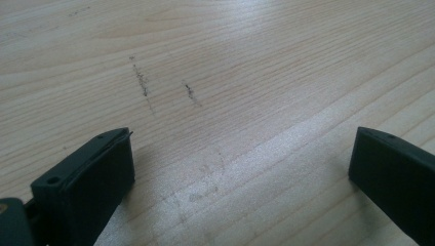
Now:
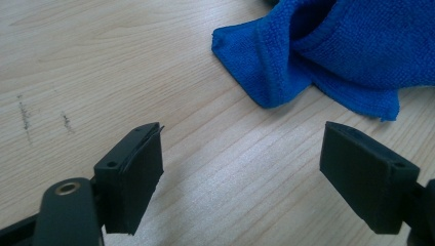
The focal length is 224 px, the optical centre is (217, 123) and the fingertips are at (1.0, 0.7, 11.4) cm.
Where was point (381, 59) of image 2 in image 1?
out of view
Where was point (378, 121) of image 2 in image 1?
out of view
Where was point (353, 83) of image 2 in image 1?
out of view
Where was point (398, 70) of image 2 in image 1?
out of view
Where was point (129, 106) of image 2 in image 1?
[261, 81]
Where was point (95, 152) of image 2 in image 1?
[232, 131]
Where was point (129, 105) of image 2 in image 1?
[261, 80]
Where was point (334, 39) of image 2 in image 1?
out of view
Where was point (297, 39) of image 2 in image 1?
out of view
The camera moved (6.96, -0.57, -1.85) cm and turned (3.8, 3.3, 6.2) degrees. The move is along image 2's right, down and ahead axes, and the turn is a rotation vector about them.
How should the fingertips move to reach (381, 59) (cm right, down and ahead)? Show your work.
Match in image 1: out of view, so can't triangulate
Depth by eye ≈ 12.2 cm
Right of the camera = (x − centre x) × depth ÷ focal length = (381 − 217) × 12.2 ÷ 224 = 8.9 cm
Down from the camera = (y − centre y) × depth ÷ focal length = (59 − 123) × 12.2 ÷ 224 = -3.5 cm
Offset = (right, down, depth) − fingertips = (8.9, -3.5, 12.2) − (1.0, 0.7, 11.4) = (7.9, -4.2, 0.8) cm
Would closing now pinch that exact spot? no
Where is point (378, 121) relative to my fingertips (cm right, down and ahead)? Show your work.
Match in image 1: out of view, so can't triangulate
Depth by eye ≈ 13.3 cm
Right of the camera = (x − centre x) × depth ÷ focal length = (378 − 217) × 13.3 ÷ 224 = 9.6 cm
Down from the camera = (y − centre y) × depth ÷ focal length = (121 − 123) × 13.3 ÷ 224 = -0.1 cm
Offset = (right, down, depth) − fingertips = (9.6, -0.1, 13.3) − (1.0, 0.7, 11.4) = (8.6, -0.8, 1.9) cm
Would closing now pinch that exact spot? no
